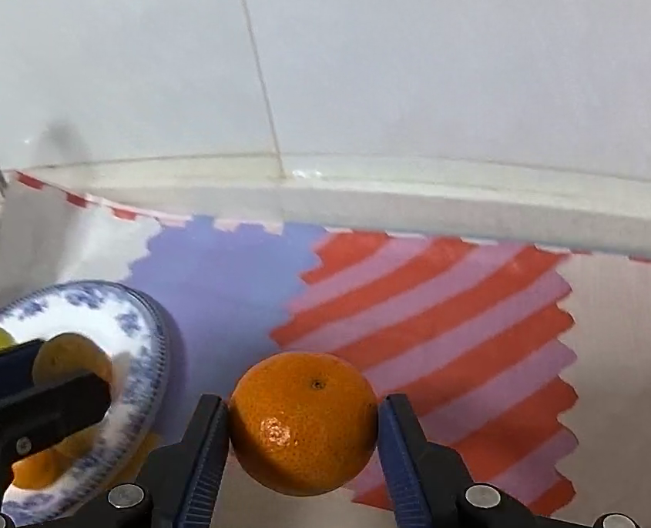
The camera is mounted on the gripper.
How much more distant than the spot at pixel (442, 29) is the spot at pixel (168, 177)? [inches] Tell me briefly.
Something like 5.6 inches.
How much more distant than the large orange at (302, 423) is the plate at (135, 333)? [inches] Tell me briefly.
Something like 7.2 inches.
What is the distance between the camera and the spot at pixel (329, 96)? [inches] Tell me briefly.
12.1 inches, roughly.
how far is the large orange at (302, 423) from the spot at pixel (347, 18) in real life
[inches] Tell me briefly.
Approximately 9.7 inches.
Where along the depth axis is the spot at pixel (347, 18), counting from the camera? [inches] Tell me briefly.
The depth is 10.5 inches.
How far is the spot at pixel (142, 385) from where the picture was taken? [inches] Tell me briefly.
Estimated at 10.1 inches.
